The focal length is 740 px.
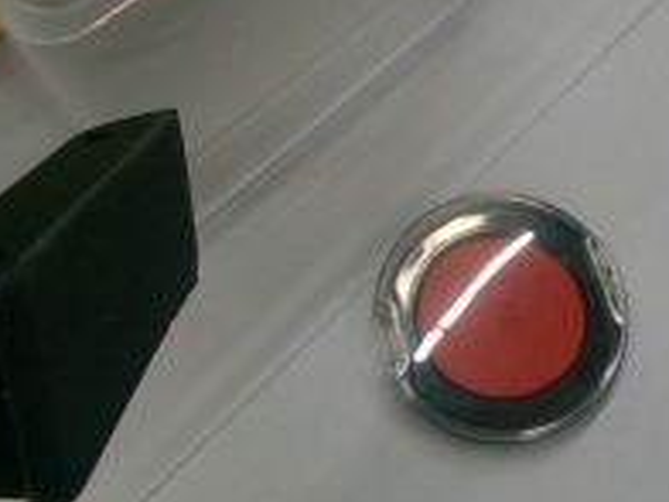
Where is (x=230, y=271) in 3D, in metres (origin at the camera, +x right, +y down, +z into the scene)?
(-0.026, 0.005, 0.198)

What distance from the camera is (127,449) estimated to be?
0.183 m

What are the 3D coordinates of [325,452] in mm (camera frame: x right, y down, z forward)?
(-1, 47, 177)

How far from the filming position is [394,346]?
17.9 centimetres

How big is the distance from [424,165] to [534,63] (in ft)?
0.159

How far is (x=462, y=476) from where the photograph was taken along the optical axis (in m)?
0.171

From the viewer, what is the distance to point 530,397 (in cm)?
17.1

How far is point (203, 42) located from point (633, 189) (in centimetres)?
11.7

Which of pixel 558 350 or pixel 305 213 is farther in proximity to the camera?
pixel 305 213

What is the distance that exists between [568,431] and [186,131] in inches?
4.99

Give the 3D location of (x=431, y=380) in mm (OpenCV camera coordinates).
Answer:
(23, 30, 175)

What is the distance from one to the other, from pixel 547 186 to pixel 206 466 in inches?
4.37

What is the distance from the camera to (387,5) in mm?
226

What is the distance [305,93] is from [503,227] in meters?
0.071

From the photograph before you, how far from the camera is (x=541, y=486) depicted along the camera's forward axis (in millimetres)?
168

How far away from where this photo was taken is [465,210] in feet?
0.627

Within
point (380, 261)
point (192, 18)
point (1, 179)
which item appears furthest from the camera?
point (1, 179)

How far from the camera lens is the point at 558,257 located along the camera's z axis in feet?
0.595

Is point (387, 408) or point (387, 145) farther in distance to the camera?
point (387, 145)

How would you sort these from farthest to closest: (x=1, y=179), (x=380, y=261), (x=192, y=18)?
(x=1, y=179) → (x=380, y=261) → (x=192, y=18)

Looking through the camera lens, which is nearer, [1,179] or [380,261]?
[380,261]

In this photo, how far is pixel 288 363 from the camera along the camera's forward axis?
0.186 meters

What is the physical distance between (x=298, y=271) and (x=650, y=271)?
0.301 ft
